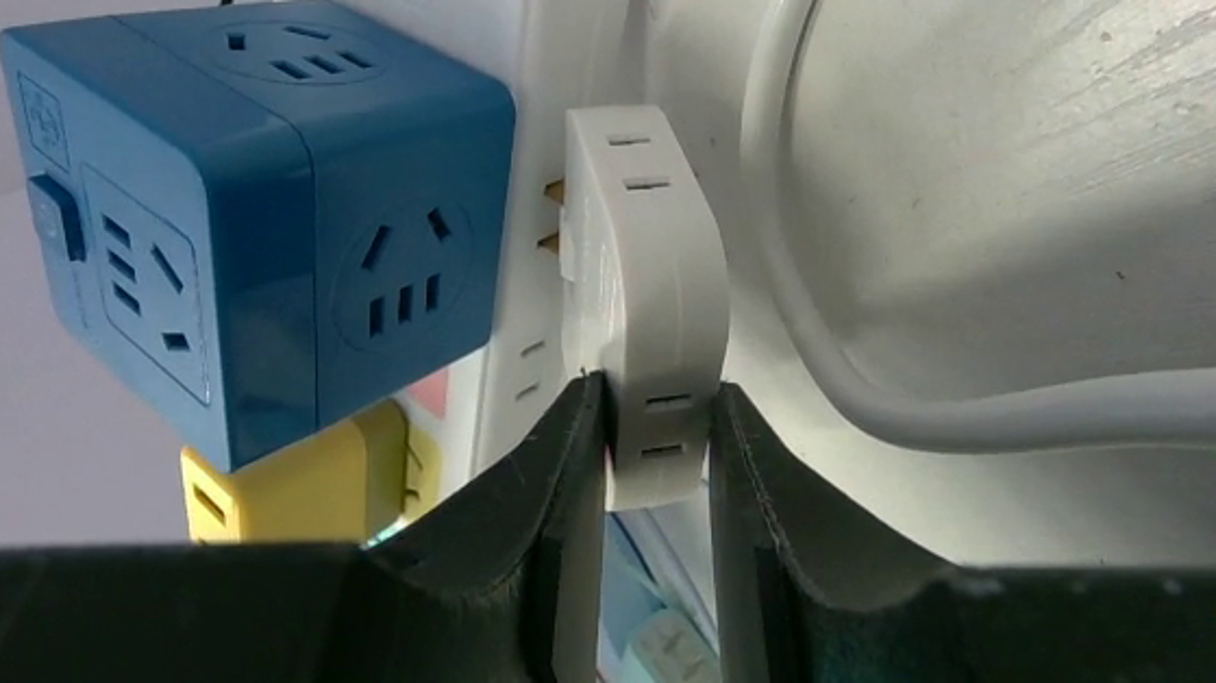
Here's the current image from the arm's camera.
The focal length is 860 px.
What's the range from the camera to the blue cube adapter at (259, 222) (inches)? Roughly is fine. 5 inches.
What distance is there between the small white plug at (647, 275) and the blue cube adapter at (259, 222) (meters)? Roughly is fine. 0.06 meters.
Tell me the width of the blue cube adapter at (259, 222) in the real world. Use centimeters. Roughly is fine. 8 centimeters.
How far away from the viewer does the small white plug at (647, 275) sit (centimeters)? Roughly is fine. 13 centimeters.
